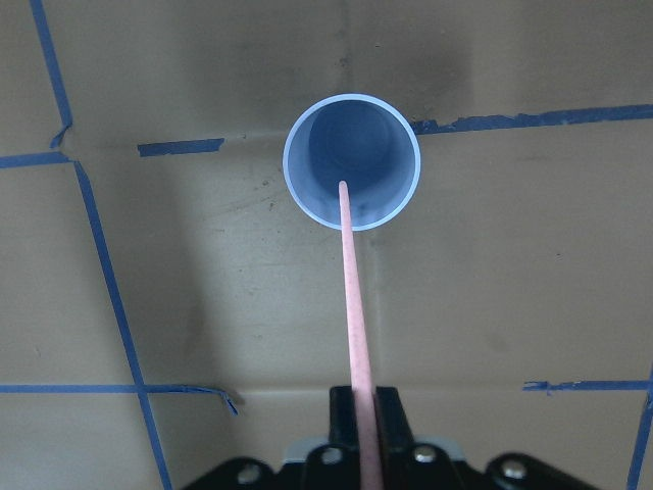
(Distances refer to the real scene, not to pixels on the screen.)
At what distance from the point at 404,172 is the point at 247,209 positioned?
6.15 inches

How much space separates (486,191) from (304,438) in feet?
1.004

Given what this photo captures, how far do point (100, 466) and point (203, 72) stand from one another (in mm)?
451

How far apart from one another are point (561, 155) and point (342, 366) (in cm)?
26.3

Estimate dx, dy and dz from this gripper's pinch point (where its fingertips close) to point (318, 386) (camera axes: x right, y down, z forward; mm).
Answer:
(-24, 81, 299)

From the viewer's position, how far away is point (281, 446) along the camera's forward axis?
0.492 m

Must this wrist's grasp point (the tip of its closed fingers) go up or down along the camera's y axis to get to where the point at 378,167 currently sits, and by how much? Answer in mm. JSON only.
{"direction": "up", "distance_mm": 118}

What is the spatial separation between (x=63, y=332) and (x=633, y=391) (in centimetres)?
54.3

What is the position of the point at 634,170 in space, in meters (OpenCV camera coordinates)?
(0.228, -0.054, 0.355)

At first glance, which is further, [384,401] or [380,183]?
[380,183]

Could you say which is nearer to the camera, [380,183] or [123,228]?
[380,183]

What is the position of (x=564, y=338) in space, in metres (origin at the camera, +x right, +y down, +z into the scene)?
(0.203, 0.085, 0.412)

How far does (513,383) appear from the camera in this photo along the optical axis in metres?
0.434

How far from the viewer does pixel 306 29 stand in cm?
34.4

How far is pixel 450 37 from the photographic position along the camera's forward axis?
0.336m

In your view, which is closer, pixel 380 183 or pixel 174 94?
pixel 380 183

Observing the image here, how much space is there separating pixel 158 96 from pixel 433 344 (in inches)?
12.39

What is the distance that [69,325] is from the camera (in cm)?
46.5

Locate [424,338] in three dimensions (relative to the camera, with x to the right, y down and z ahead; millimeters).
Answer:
(84, 87, 427)

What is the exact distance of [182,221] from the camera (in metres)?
0.411

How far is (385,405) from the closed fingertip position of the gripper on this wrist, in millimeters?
22

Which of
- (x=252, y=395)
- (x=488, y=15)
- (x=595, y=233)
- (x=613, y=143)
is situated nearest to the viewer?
(x=488, y=15)

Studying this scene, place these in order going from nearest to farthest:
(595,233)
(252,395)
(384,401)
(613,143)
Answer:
1. (384,401)
2. (613,143)
3. (595,233)
4. (252,395)

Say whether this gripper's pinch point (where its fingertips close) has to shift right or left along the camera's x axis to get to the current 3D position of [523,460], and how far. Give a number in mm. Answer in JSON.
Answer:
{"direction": "right", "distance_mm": 32}

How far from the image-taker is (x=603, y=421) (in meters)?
0.438

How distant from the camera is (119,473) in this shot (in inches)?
21.00

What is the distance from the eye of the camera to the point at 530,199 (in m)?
0.371
